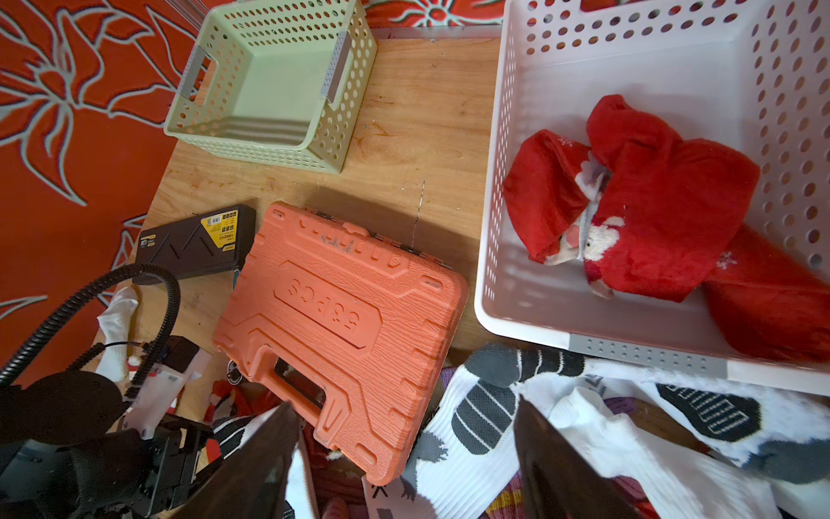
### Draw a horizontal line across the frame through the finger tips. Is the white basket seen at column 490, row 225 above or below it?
Above.

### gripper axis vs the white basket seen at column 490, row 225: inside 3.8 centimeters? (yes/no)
No.

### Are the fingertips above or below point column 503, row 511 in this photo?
Above.

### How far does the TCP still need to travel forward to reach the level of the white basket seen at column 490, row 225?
16.4 centimeters.

